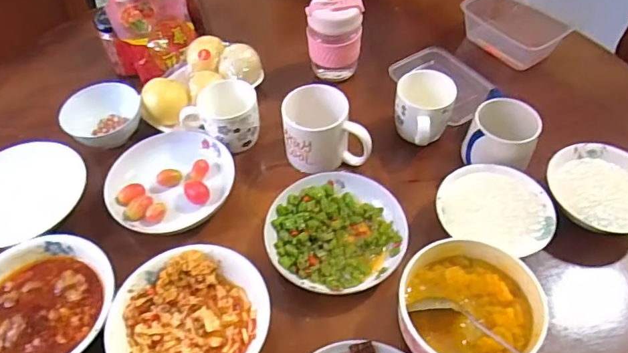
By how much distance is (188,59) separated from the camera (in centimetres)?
82.2

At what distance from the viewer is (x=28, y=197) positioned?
2.175 ft

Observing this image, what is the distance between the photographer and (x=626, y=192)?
2.162 feet

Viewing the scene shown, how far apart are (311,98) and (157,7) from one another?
0.341 meters

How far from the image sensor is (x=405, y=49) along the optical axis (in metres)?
0.951

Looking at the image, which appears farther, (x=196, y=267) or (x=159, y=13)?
(x=159, y=13)

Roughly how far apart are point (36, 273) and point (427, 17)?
32.23 inches

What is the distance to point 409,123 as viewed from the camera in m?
0.721

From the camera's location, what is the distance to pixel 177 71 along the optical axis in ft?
2.700

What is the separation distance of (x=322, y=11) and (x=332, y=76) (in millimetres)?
131

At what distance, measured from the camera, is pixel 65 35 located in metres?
0.979

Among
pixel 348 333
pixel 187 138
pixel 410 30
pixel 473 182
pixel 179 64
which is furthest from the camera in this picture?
pixel 410 30

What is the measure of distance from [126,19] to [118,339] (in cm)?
52.8

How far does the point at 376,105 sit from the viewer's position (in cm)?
83.4

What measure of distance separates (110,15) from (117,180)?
0.971 feet

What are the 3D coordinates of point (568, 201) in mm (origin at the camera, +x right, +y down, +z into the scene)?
(334, 33, 651)

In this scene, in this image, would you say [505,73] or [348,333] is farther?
[505,73]

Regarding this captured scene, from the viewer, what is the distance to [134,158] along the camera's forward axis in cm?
71.4

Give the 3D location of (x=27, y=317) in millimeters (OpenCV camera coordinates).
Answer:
(-334, 165, 571)

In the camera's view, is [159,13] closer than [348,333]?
No

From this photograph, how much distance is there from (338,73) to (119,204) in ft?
1.382

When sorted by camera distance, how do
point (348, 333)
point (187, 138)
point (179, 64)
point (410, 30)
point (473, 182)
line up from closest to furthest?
point (348, 333), point (473, 182), point (187, 138), point (179, 64), point (410, 30)

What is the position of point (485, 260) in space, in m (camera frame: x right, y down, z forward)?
(0.195, 0.096, 0.565)
